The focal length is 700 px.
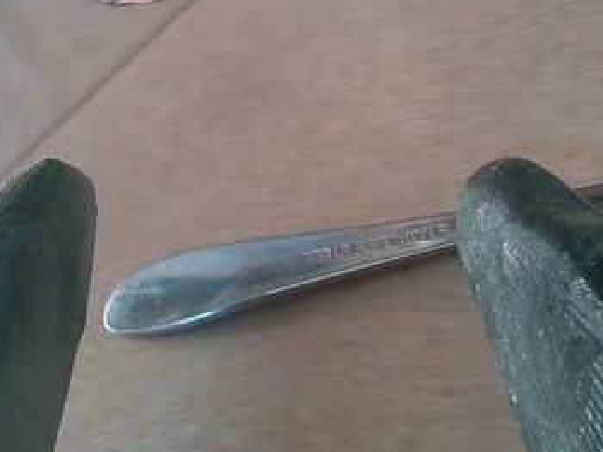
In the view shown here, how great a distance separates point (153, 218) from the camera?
146 millimetres

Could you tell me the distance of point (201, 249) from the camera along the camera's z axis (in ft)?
0.44

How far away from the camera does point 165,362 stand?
0.399 feet

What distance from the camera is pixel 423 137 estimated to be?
0.422 feet

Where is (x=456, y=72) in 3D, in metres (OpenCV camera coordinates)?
(0.030, -0.030, 0.135)

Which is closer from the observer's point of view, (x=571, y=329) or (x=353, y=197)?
(x=571, y=329)

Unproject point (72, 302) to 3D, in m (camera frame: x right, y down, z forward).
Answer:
(-0.031, 0.010, 0.092)

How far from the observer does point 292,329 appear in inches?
4.55

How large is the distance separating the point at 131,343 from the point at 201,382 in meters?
0.02

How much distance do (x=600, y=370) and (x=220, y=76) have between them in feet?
0.40

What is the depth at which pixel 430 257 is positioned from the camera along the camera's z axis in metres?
0.11

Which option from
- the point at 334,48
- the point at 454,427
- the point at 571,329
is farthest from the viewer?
the point at 334,48

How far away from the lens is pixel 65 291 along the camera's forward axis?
0.09 meters

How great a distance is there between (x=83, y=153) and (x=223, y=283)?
69 millimetres

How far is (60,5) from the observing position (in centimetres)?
23.6

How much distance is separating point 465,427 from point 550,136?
2.00 inches

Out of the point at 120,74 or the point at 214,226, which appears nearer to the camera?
the point at 214,226

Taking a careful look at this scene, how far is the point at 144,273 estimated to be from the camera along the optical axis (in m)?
0.14

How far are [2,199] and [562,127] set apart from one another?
88 millimetres

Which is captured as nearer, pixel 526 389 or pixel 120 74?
pixel 526 389

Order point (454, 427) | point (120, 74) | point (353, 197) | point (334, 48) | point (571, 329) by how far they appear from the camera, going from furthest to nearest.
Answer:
point (120, 74)
point (334, 48)
point (353, 197)
point (454, 427)
point (571, 329)

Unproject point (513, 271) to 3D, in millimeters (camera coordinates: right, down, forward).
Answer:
(25, 5, 87)
